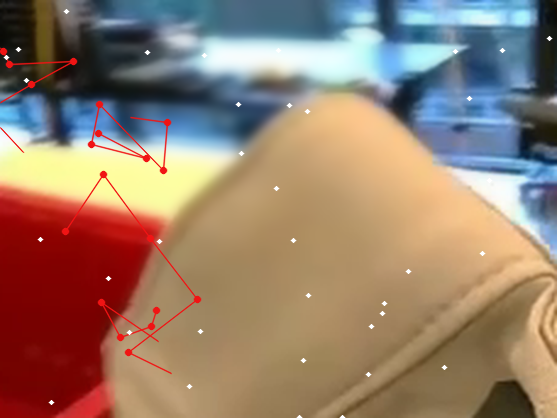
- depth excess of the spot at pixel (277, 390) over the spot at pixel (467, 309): 0.02 metres.
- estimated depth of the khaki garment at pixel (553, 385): 0.09 metres.
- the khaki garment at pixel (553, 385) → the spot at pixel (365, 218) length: 0.05 metres.
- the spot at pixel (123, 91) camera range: 2.47 metres.
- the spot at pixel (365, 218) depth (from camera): 0.13 metres.
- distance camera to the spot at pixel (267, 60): 2.63 metres.
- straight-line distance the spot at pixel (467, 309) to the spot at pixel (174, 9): 3.98 metres.
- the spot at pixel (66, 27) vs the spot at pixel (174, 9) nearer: The spot at pixel (66, 27).
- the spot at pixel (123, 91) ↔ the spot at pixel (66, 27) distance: 0.24 metres.
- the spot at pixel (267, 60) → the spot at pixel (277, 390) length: 2.54 metres.
